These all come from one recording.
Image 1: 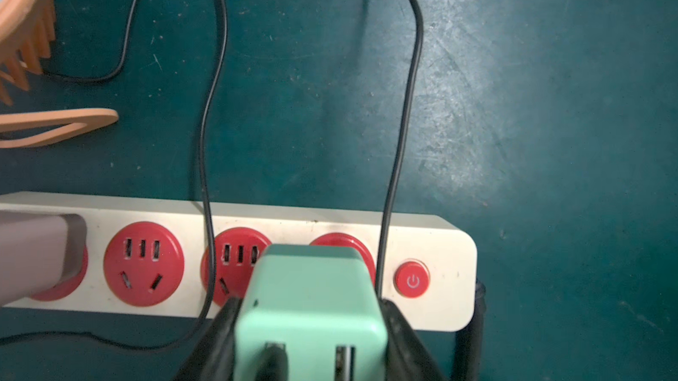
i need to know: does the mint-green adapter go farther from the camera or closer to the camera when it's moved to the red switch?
farther
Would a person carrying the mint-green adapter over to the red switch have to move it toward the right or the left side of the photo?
right
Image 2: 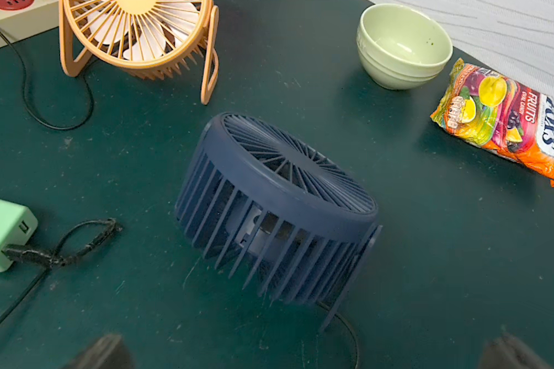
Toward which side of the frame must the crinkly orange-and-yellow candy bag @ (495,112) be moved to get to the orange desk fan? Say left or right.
left
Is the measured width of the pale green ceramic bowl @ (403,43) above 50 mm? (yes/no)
Yes
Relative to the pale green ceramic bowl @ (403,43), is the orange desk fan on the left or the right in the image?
left
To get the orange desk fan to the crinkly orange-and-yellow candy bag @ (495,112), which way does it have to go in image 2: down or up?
down
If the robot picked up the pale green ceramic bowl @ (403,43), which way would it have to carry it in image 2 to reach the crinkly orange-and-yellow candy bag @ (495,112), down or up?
down
